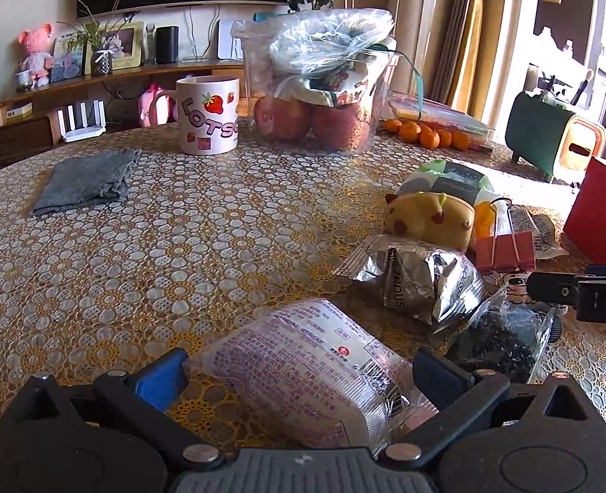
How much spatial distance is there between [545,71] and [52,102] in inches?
108.73

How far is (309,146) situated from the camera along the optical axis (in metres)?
0.45

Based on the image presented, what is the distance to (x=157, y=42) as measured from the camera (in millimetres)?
1497

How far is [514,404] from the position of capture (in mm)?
75

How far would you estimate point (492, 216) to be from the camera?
27.0 centimetres

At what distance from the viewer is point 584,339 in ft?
0.67

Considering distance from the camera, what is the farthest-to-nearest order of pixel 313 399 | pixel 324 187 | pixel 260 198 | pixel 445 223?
pixel 324 187 > pixel 260 198 > pixel 445 223 > pixel 313 399

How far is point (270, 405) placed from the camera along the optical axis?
0.12 metres

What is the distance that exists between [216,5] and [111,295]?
1947 mm

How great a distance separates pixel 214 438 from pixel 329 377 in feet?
0.22

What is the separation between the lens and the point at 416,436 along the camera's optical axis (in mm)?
63

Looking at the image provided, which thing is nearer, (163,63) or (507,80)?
(507,80)

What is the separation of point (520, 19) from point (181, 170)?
1.85 metres

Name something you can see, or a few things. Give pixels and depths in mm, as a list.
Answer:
- yellow plush purse [431,221]: 257 mm
- strawberry mug [209,115]: 391 mm
- pink binder clip [505,249]: 247 mm
- grey cloth [90,180]: 323 mm
- silver foil packet [416,279]: 200 mm

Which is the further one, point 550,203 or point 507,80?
point 507,80

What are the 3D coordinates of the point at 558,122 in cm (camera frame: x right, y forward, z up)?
(44.8, 45.8, 22.8)

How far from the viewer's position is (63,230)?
0.26m

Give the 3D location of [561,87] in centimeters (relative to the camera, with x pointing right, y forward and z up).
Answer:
(159.4, 151.9, 102.1)
